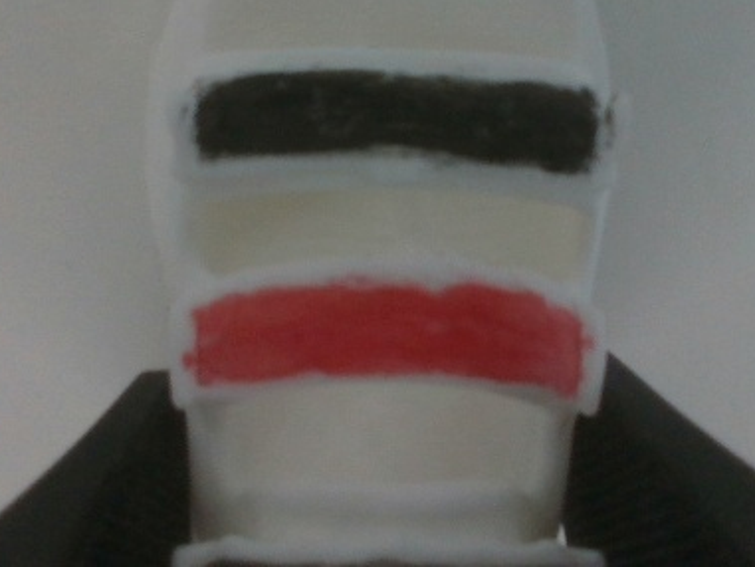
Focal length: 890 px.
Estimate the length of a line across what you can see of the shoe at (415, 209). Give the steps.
Actual size ≈ 6.2 cm
Opposite edges: (151, 209), (603, 209)
Apparent size = 603 - 151 = 452 px
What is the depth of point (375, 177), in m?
0.085
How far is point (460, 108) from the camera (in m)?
0.085
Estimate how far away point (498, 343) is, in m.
0.083
